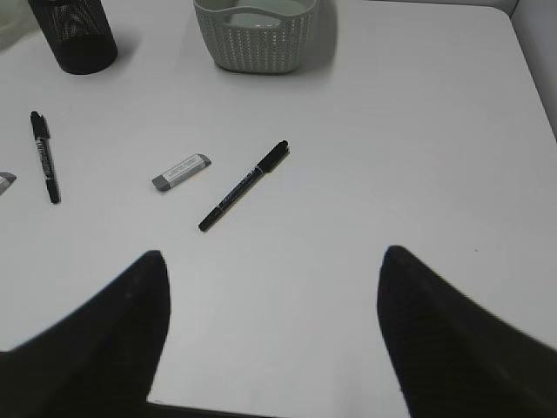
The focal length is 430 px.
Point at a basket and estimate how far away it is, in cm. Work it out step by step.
Pixel: (264, 37)
Edges: (203, 37), (312, 37)
Size in pixels = 312 - 203 = 109 px
True size ~ 13.0 cm
Distance from the camera = focal length * true size / size in pixels = 430 * 13.0 / 109 = 51.3 cm
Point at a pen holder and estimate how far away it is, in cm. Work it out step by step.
Pixel: (74, 25)
Edges: (48, 42), (106, 18)
Size in pixels = sqrt((106 - 48)**2 + (42 - 18)**2) = 63 px
True size ~ 7.4 cm
Distance from the camera = focal length * true size / size in pixels = 430 * 7.4 / 63 = 50.5 cm
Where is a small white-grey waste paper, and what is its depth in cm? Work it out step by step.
Pixel: (197, 161)
Edges: (155, 187), (206, 157)
Size in pixels = sqrt((206 - 155)**2 + (187 - 157)**2) = 59 px
True size ~ 6.2 cm
Distance from the camera = focal length * true size / size in pixels = 430 * 6.2 / 59 = 45.2 cm
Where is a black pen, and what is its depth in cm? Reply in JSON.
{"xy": [279, 151], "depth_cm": 46.1}
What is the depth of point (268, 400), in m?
0.33
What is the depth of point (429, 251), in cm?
40.0
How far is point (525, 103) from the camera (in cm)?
51.8
